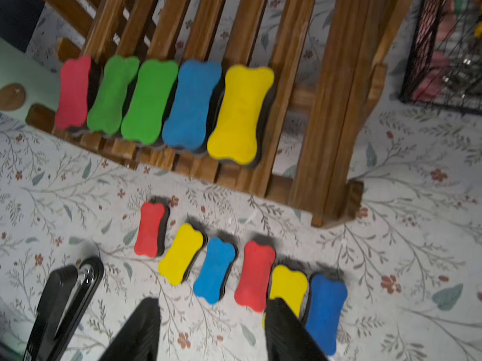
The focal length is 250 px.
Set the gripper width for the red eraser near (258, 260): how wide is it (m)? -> roughly 0.033 m
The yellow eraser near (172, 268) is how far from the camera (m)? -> Approximately 0.323 m.
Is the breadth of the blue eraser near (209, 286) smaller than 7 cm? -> yes
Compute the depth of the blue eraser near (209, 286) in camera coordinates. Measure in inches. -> Its depth is about 12.0 in.
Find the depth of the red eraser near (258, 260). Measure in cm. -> 29.4 cm, roughly.
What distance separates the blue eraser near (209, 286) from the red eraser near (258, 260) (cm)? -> Straight line: 6.8 cm.
